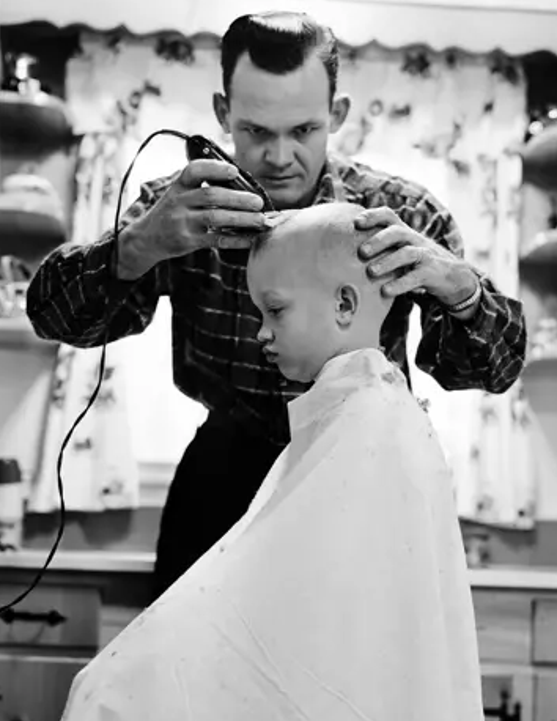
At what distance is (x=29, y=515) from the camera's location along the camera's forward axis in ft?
10.4

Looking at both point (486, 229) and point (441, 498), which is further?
point (486, 229)

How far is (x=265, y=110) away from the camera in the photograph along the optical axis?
1.76m

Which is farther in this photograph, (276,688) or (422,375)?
(422,375)

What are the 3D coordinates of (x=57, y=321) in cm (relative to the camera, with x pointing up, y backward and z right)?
(5, -180, -31)

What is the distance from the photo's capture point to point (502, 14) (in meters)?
3.12

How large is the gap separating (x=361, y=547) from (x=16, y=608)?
56.0 inches

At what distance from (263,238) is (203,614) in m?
0.47

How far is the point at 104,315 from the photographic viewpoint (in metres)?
1.78

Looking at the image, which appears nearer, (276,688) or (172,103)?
(276,688)

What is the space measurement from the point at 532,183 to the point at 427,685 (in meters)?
2.26

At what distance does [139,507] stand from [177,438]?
0.19 metres

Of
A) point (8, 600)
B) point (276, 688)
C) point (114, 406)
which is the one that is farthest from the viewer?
point (114, 406)

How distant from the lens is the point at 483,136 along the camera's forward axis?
3287mm

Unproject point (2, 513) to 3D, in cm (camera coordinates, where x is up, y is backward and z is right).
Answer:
(-35, -296, -63)

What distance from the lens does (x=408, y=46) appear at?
3.11 meters

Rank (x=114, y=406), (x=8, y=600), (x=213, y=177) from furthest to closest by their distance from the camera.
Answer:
(x=114, y=406)
(x=8, y=600)
(x=213, y=177)

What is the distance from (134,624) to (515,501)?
1963 millimetres

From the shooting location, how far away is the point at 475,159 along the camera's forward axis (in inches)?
129

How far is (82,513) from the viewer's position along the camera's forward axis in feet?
10.4

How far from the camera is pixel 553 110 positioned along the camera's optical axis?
321 cm

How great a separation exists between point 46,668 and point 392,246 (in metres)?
1.42

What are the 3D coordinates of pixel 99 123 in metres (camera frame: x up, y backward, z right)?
(0.59, -3.22, -0.44)
